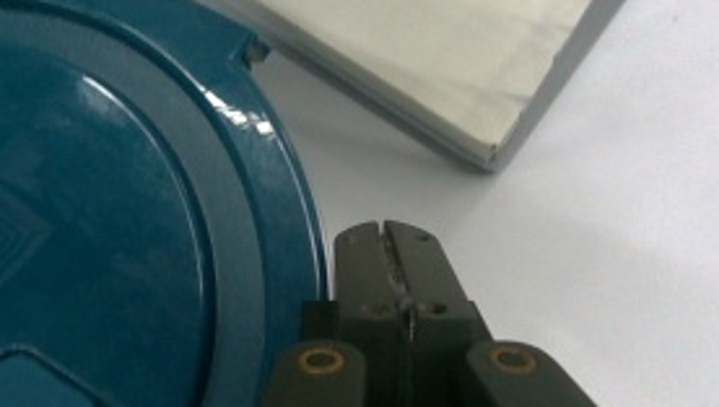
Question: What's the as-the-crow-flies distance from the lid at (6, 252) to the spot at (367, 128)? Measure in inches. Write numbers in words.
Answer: Four inches.

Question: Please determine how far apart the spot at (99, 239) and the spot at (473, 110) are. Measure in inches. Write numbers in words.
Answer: Four inches.

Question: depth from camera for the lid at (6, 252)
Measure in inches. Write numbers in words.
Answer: Four inches.

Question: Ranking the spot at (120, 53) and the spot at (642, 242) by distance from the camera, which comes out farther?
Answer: The spot at (642, 242).

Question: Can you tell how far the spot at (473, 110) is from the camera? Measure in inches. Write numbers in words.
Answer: Six inches.

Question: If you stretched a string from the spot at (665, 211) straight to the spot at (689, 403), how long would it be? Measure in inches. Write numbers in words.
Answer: Two inches.

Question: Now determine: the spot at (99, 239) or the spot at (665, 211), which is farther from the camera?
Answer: The spot at (665, 211).

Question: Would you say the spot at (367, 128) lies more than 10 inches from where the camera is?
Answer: Nope.

